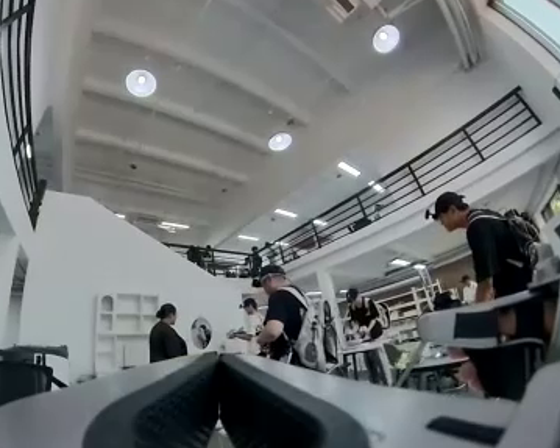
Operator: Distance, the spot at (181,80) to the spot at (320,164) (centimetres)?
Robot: Roughly 446.1 centimetres.
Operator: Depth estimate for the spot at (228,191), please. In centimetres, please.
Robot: About 933.9 centimetres.
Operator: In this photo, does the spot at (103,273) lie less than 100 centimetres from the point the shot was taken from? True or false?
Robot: false
